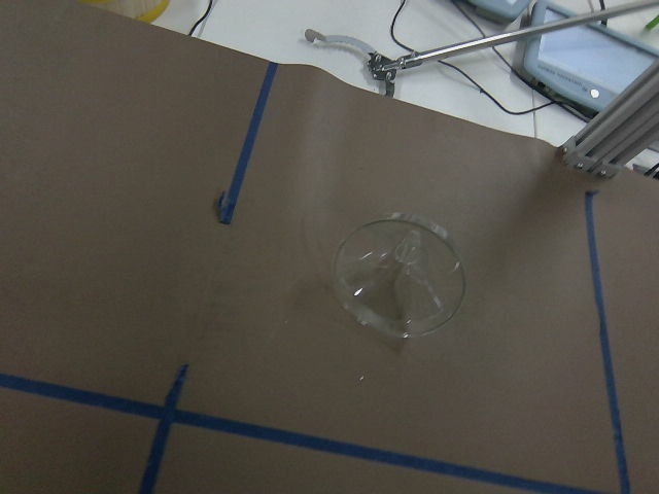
(1) Please report the distance between the lens and the point at [25, 404].
Solution: ~13.7 in
(2) For this image, determine the depth of the point at [58, 459].
Solution: ~13.3 in
(3) Depth of the point at [149, 187] from the viewer?
Solution: ~17.5 in
(4) depth check: the point at [355, 165] vs the point at [32, 440], which is farther
Solution: The point at [355, 165]
(5) Measure the straight-line distance from the point at [469, 348] to the point at [355, 165].
Solution: ~8.6 in
(6) distance camera the point at [469, 348]
Solution: ~17.7 in
(7) Depth of the point at [345, 286] from the viewer?
Solution: ~17.6 in
